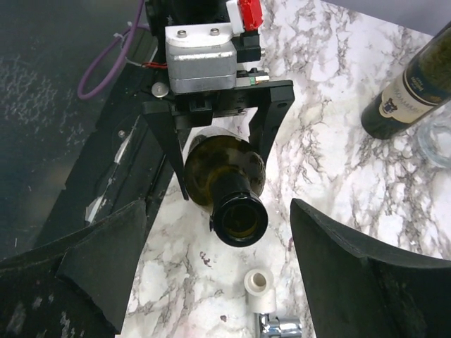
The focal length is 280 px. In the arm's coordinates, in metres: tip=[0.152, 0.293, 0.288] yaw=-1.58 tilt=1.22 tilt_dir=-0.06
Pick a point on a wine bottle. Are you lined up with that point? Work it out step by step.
Wine bottle: at (421, 88)
Going straight down, the gripper lands at: (216, 207)
Offset right in the picture ≈ 0.286 m
Offset up in the picture ≈ 0.195 m
Picture right, in the arm's axes = (cos(yaw), sin(yaw)) = (cos(-1.58), sin(-1.58)) = (-0.009, -1.000)
Picture up, in the arm's axes = (-sin(yaw), cos(yaw)) = (1.000, -0.009)
Move = offset right × picture right + offset up × picture up = 0.286 × (-0.009, -1.000) + 0.195 × (1.000, -0.009) = (0.192, -0.288) m
Target = tip + move = (0.152, 0.293) + (0.192, -0.288) = (0.344, 0.005) m
Distance to move = √(0.192² + (-0.288)²) = 0.346 m
Lined up (within 0.02 m)? 0.346 ≥ 0.02, so no
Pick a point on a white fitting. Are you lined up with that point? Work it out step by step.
White fitting: at (258, 279)
Going straight down, the gripper lands at: (216, 207)
Offset right in the picture ≈ 0.072 m
Offset up in the picture ≈ -0.044 m
Picture right, in the arm's axes = (cos(yaw), sin(yaw)) = (cos(-1.58), sin(-1.58)) = (-0.009, -1.000)
Picture up, in the arm's axes = (-sin(yaw), cos(yaw)) = (1.000, -0.009)
Move = offset right × picture right + offset up × picture up = 0.072 × (-0.009, -1.000) + (-0.044) × (1.000, -0.009) = (-0.045, -0.072) m
Target = tip + move = (0.152, 0.293) + (-0.045, -0.072) = (0.107, 0.221) m
Distance to move = √((-0.045)² + (-0.072)²) = 0.085 m
Lined up (within 0.02 m)? 0.085 ≥ 0.02, so no
